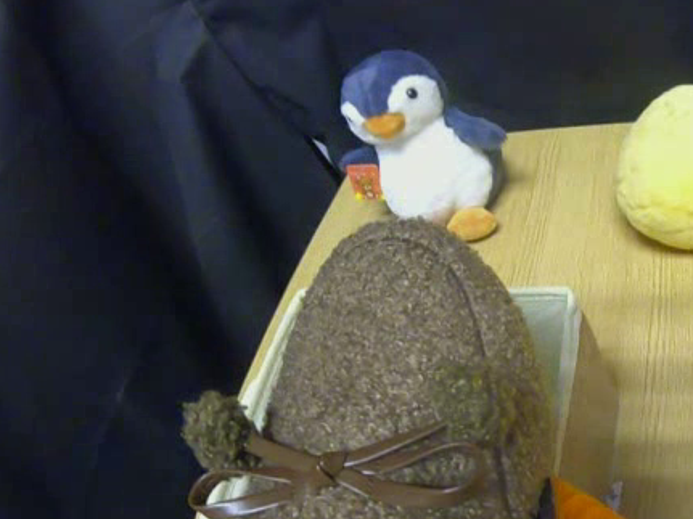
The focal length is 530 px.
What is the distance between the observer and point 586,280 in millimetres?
444

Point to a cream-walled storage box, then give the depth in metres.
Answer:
(582,354), 0.239 metres

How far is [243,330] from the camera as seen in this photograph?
1.042m

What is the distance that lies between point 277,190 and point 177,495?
0.668 metres

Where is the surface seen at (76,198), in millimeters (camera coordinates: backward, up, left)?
(-782, 110, 455)

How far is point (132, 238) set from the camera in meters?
0.878

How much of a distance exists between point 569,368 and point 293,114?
85.4 cm

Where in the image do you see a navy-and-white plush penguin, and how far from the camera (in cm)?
[417,137], 49.3 cm

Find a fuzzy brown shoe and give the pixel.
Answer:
(397, 396)

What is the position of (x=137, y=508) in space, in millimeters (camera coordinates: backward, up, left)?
(-765, -461, 400)

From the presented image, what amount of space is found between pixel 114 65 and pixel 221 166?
0.295m

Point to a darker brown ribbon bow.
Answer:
[332,469]

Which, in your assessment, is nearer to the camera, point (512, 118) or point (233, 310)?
point (512, 118)

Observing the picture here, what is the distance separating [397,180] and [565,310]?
1.039 ft

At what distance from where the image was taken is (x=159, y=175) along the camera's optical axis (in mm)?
905

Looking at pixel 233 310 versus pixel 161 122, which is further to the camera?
pixel 233 310

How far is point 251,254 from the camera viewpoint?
3.297 feet

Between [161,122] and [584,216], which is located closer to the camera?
[584,216]

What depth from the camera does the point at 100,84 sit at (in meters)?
0.785

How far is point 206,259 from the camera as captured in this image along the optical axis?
976mm

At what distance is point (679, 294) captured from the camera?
0.382 meters
